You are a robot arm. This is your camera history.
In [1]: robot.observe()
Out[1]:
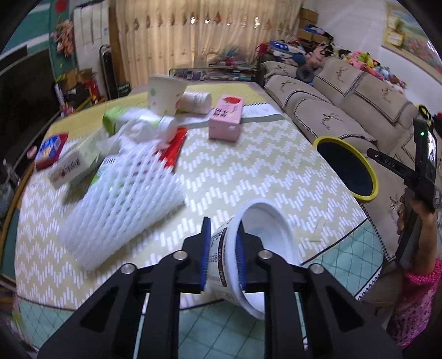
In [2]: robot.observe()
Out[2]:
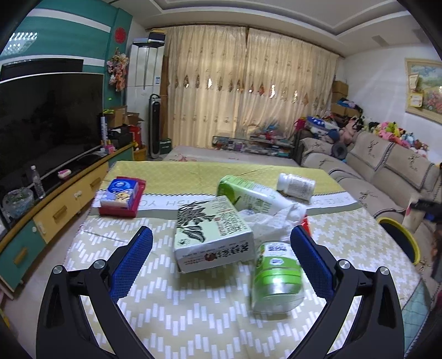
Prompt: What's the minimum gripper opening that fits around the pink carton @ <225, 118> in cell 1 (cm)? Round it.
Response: Roughly 5 centimetres.

